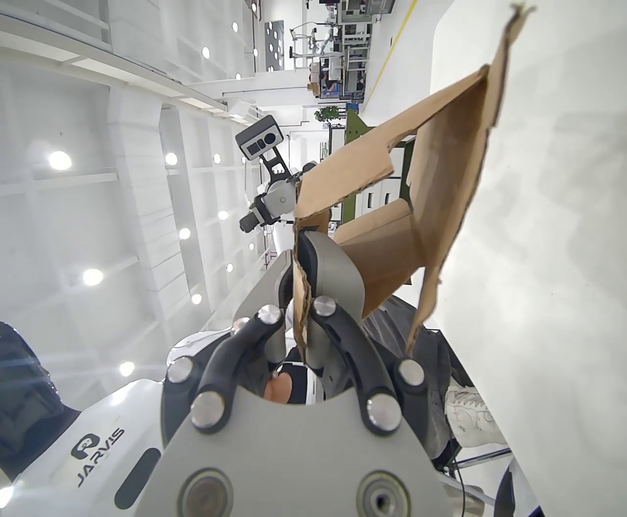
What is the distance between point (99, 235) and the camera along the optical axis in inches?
130.04

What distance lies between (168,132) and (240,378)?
200.08 inches

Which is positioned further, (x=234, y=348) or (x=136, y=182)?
(x=136, y=182)

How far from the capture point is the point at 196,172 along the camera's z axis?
4.628 metres

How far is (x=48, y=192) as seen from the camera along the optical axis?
2.722 m

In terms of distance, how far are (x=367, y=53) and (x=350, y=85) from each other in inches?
20.97

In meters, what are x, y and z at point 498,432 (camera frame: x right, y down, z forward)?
(0.381, 0.349, 0.407)

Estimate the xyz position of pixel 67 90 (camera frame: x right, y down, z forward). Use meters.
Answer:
(-3.076, -2.127, 2.785)

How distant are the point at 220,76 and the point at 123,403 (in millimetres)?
6053

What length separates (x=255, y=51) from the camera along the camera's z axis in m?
5.108

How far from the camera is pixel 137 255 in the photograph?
376.4 centimetres

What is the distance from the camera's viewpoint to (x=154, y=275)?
3.816 m

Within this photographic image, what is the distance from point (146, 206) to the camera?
3.628 metres

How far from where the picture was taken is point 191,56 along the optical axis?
4.051m

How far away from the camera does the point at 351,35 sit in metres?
3.291

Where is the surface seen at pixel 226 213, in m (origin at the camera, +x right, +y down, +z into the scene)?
(-1.798, -0.888, 5.474)

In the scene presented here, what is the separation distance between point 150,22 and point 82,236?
11.112ft

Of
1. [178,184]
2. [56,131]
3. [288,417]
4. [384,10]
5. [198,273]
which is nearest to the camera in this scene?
[288,417]

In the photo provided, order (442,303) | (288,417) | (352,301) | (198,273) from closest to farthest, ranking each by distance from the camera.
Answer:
(288,417) → (352,301) → (442,303) → (198,273)

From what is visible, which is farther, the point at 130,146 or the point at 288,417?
the point at 130,146

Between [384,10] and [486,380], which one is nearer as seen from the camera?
[486,380]

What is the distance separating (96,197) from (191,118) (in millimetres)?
2239

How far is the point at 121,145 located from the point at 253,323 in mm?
4366
